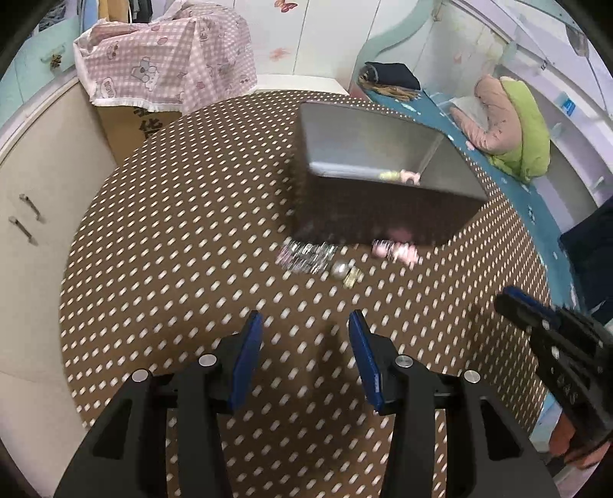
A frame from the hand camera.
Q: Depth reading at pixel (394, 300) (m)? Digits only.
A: 0.166
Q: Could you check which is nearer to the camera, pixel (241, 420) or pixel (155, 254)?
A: pixel (241, 420)
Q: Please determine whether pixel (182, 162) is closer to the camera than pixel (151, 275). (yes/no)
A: No.
